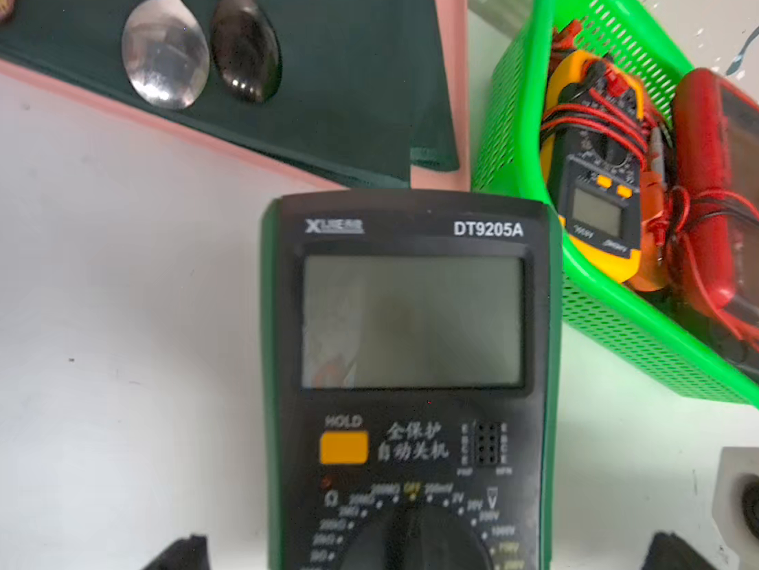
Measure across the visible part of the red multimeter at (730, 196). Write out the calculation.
Physical size ≈ 18.2 cm
Edge pixels: (726, 80), (735, 330)
Size in the image = √((735 − 726)² + (330 − 80)²) = 250 px
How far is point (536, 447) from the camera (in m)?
0.105
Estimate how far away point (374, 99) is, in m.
0.297
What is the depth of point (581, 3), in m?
0.355
